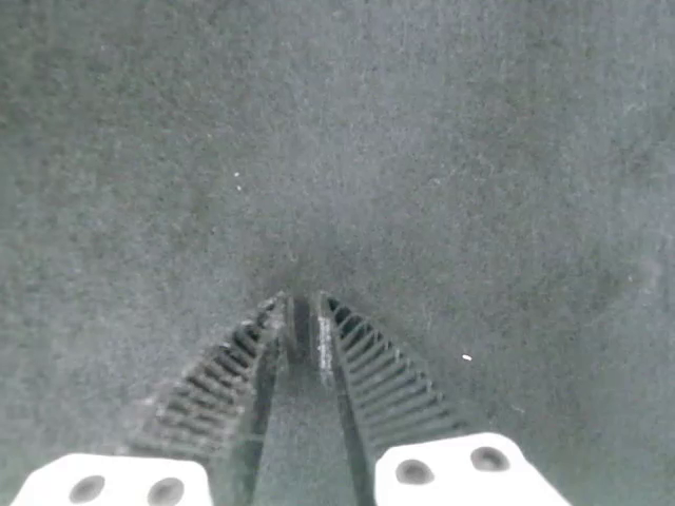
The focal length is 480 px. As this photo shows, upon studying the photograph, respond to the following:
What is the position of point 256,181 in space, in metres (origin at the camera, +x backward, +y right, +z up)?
(-0.124, -0.019, 0.017)

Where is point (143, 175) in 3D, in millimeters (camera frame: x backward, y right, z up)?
(-119, -46, 18)

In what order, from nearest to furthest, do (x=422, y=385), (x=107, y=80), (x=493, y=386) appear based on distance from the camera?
(x=422, y=385) < (x=107, y=80) < (x=493, y=386)

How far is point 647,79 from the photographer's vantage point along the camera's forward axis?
0.138 metres

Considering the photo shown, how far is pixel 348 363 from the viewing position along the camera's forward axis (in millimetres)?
101

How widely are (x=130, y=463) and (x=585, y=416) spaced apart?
0.131 m

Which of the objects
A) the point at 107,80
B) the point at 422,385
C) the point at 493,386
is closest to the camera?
the point at 422,385

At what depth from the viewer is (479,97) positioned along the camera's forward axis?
0.132 m

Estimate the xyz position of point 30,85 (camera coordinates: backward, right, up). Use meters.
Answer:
(-0.113, -0.071, 0.038)

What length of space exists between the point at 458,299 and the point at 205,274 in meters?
0.070

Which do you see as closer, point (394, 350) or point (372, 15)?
point (394, 350)

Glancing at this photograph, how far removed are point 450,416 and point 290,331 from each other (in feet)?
0.158

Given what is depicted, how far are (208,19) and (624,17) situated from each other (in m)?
0.115

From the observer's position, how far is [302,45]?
123 millimetres

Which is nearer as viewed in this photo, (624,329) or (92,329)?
(92,329)

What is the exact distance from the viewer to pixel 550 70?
134 millimetres

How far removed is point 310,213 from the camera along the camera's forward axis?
5.00 inches

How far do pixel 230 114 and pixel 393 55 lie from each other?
0.046 metres

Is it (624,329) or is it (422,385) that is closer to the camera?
(422,385)

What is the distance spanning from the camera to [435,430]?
0.084 metres

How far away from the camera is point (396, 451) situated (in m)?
0.076

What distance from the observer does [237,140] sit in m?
0.122

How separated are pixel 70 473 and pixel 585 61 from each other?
154 mm
